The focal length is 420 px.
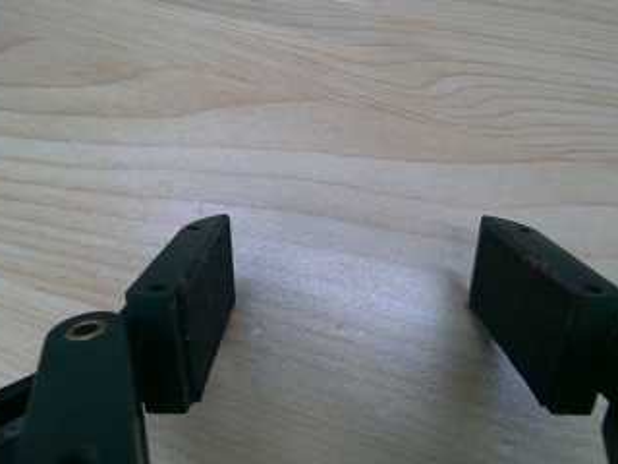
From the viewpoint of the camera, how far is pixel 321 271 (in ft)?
0.353

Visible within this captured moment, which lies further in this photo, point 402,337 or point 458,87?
point 458,87

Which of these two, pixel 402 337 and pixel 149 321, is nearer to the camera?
pixel 149 321

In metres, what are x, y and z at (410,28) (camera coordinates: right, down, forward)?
(0.038, -0.076, 0.155)

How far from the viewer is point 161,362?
6.6cm

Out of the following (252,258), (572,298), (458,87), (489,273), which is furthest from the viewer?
(458,87)

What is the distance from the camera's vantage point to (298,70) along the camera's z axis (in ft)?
0.474

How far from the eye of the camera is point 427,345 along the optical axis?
0.322 feet

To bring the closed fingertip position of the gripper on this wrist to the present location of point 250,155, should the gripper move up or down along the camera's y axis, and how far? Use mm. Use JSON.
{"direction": "up", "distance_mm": 31}

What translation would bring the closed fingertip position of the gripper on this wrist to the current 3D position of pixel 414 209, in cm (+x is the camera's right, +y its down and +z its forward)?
(1.8, -1.5, 0.4)

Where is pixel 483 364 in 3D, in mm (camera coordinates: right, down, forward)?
(40, 31, 95)

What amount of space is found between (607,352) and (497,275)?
0.023m

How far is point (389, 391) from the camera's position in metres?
0.093

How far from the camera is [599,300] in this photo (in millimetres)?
61

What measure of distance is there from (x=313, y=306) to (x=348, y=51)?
9.5 cm

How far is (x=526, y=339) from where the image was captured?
73mm

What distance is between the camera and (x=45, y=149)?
0.424 feet

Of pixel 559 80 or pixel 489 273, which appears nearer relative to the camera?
pixel 489 273

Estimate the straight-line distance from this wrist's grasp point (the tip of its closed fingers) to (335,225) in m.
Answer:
0.012

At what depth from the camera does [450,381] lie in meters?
0.094

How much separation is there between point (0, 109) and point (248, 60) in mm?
82

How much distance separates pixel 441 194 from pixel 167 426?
0.091 meters

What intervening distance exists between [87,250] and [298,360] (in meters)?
0.063

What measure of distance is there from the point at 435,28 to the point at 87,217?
13.5 cm

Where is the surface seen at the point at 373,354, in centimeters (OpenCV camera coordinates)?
(1.5, 2.9, 9.7)

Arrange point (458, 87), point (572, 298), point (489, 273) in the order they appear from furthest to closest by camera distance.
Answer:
point (458, 87)
point (489, 273)
point (572, 298)

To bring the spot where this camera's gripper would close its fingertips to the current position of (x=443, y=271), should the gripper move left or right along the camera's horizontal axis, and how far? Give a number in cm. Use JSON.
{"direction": "right", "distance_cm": 2.3}
